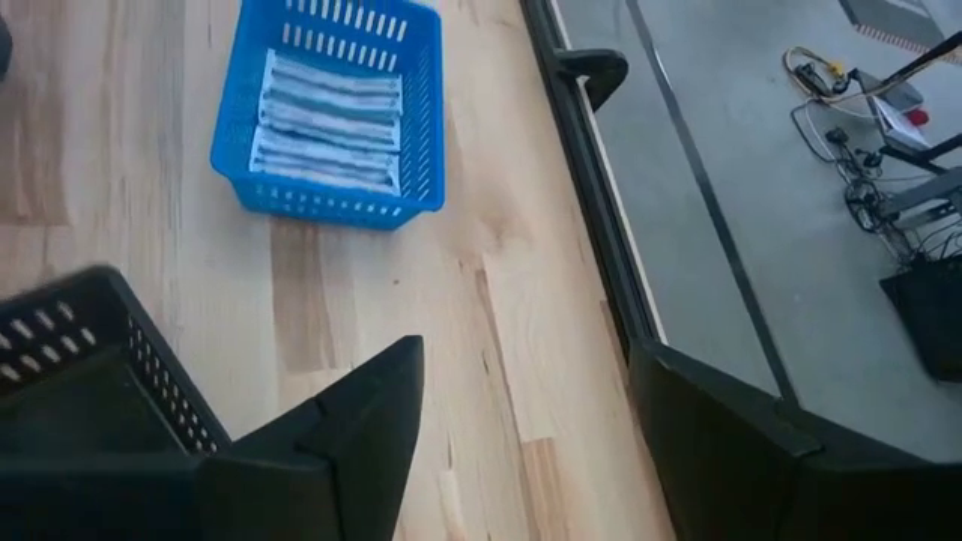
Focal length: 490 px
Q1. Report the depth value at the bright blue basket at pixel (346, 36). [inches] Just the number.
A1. 12.7

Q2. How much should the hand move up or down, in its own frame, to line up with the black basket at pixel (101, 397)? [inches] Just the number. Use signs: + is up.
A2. -2.9

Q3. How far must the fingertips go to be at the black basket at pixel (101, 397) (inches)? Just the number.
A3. 8.4

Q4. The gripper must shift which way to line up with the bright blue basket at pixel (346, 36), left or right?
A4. left

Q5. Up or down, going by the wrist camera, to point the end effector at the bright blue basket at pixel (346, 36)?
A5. up

